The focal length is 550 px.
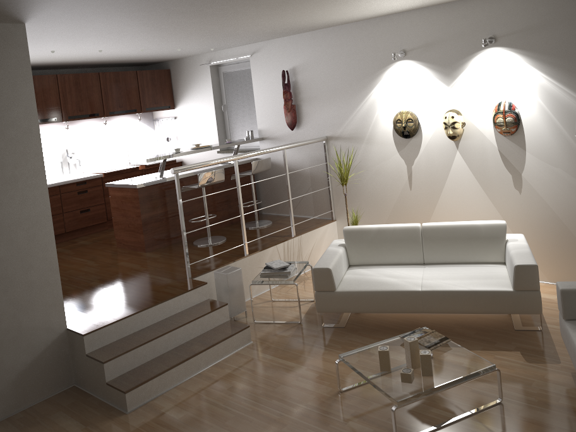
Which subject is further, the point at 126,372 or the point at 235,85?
the point at 235,85

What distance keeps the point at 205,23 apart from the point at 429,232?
281 centimetres

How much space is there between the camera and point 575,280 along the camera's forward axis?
526 centimetres

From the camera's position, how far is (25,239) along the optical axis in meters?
4.15

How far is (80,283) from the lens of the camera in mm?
5561

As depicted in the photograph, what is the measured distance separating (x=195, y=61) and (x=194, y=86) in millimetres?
372

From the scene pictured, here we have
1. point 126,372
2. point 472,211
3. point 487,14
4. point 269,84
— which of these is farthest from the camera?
point 269,84

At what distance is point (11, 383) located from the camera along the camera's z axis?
4192mm

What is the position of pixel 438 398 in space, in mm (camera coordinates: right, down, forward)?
(968, 1157, 3802)

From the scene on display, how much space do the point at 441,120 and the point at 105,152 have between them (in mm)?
5217

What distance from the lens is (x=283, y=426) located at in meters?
3.70

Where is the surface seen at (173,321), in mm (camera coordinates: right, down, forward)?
(-949, 855, 4770)

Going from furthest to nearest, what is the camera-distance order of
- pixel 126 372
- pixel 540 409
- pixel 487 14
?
pixel 487 14 > pixel 126 372 > pixel 540 409

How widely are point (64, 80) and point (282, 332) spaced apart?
15.2ft

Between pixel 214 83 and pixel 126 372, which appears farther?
pixel 214 83

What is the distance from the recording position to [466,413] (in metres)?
3.59

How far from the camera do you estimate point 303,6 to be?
459 centimetres

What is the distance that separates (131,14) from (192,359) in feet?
8.83

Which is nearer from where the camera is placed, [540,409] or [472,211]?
[540,409]

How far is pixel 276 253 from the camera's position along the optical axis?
6201mm

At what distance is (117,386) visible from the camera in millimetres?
4130

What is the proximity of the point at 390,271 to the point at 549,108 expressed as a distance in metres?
2.09

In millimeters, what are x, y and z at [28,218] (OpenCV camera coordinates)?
(-1926, 17, 4149)
